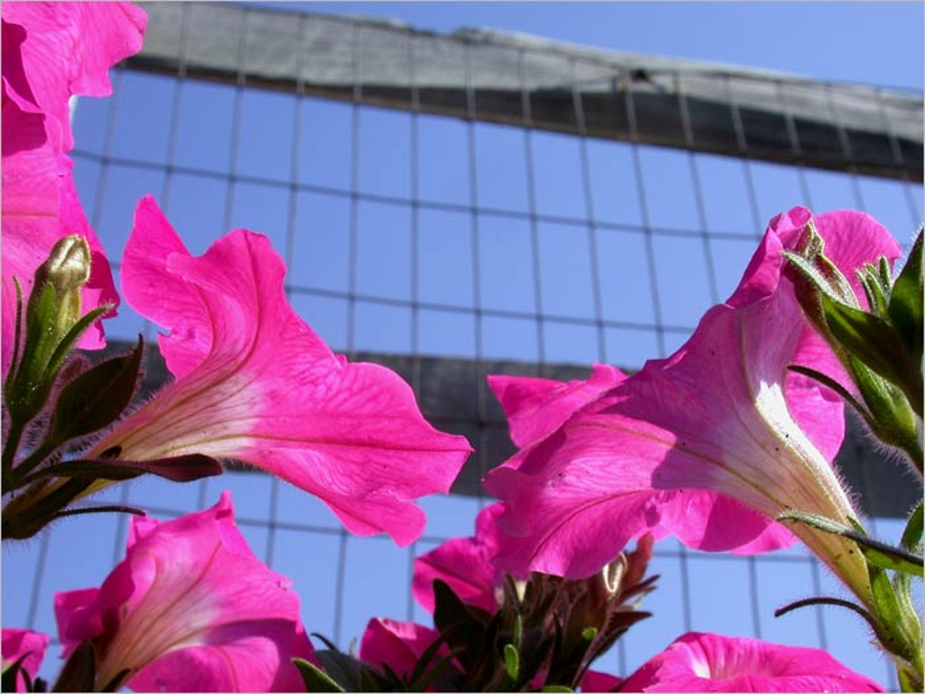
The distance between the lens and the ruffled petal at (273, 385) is 256 millimeters.
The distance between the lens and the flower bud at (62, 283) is 229 millimeters.
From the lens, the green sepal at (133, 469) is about 222 millimeters away.
